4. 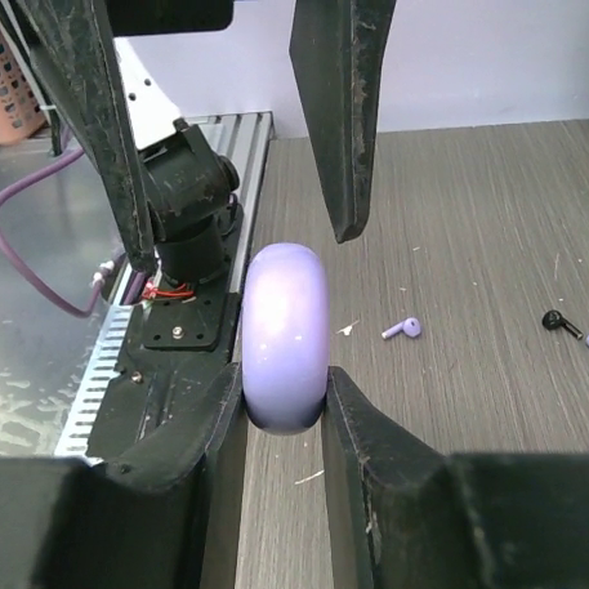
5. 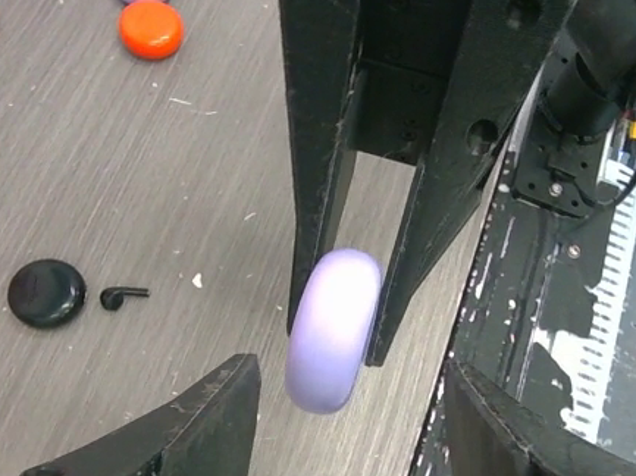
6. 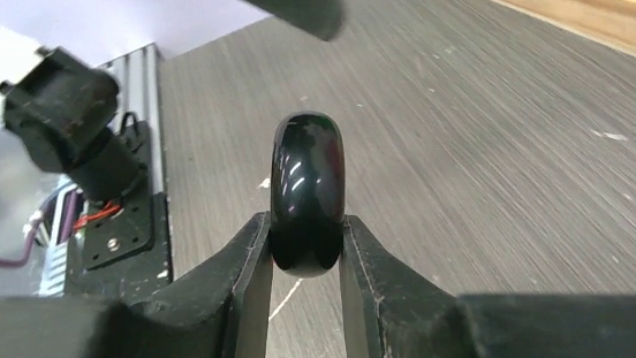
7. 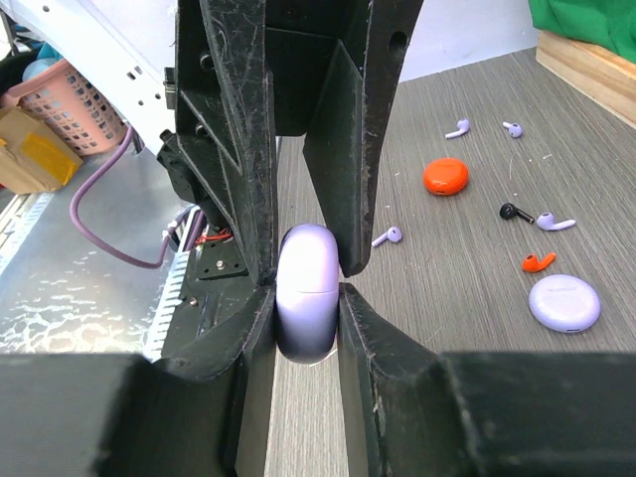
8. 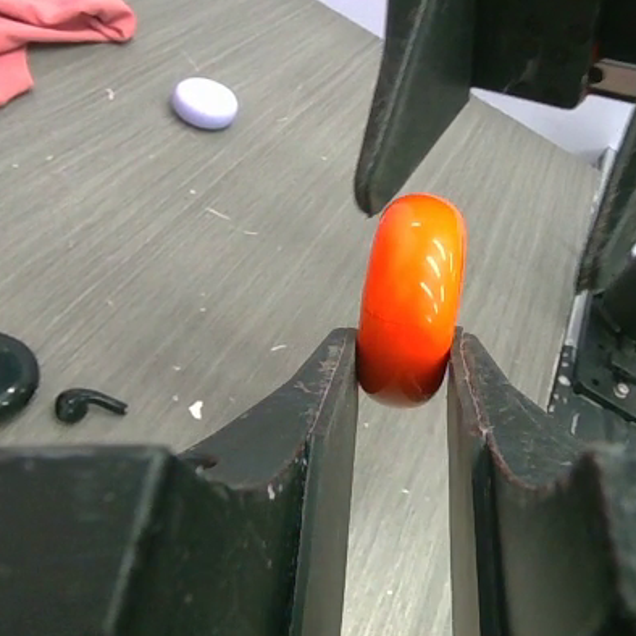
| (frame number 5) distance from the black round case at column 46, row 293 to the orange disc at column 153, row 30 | 22.6 centimeters. |
